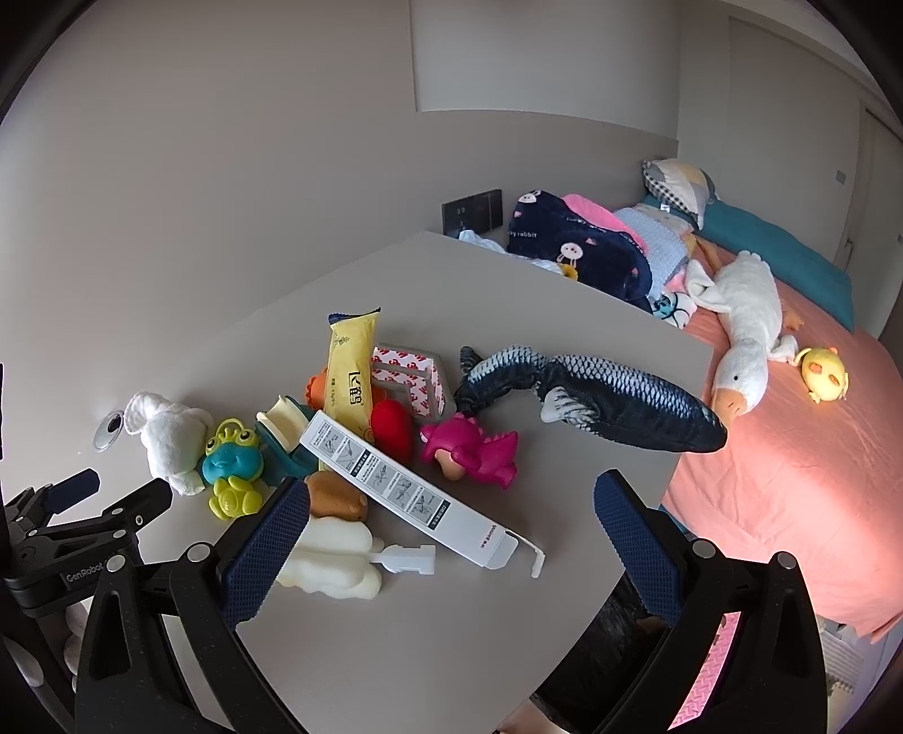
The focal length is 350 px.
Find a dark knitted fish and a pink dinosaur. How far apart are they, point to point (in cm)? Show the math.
Dark knitted fish: pixel (613, 401), depth: about 20.8 cm
Pink dinosaur: pixel (456, 442), depth: about 21.8 cm
Offset in the image plane: about 10.5 cm
Depth offset = 21.8 - 20.8 = 1.0 cm
Straight-line distance = sqrt(offset in the image plane^2 + depth offset^2) = sqrt(10.5^2 + 1.0^2) = 10.5 cm
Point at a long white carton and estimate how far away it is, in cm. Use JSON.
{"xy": [474, 536], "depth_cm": 17.8}
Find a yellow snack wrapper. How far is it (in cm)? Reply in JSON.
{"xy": [349, 393], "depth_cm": 24.5}
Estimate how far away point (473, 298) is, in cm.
40.3
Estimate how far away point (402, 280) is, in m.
0.445
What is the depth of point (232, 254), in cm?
35.3
